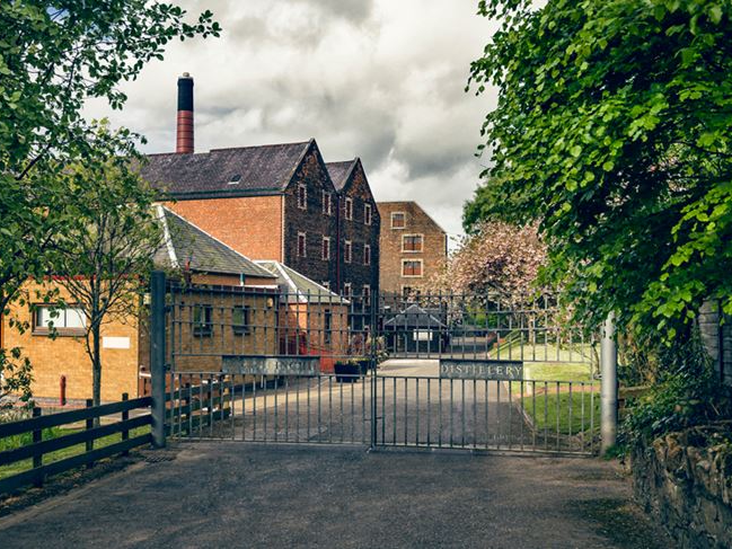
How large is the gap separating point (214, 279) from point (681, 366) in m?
17.0

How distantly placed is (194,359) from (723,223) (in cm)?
1814

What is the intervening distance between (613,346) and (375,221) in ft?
127

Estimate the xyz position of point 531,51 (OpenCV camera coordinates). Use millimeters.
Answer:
(1576, -2123, 6516)

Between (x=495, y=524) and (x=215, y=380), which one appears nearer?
(x=495, y=524)

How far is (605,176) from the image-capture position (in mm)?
6145

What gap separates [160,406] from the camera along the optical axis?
11.6m

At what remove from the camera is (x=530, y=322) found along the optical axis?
11344mm

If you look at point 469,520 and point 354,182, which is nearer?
point 469,520

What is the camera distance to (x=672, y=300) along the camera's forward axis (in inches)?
199

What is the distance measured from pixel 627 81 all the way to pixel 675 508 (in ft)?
13.7

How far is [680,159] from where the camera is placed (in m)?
6.59

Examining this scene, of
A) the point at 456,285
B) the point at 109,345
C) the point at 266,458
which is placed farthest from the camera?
the point at 456,285

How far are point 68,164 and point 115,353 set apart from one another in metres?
10.8

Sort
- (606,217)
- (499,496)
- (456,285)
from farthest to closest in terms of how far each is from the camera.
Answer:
(456,285) > (499,496) > (606,217)

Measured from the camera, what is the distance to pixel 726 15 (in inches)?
213

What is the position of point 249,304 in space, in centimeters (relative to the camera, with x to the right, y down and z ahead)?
(-398, 104, 2347)

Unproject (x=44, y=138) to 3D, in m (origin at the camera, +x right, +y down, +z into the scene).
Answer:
(-4.30, -1.83, 9.17)

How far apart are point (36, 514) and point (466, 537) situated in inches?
194

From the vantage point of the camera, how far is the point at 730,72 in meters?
5.35

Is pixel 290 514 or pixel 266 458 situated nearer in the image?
pixel 290 514

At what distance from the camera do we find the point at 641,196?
618 cm

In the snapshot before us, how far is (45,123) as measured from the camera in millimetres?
7328
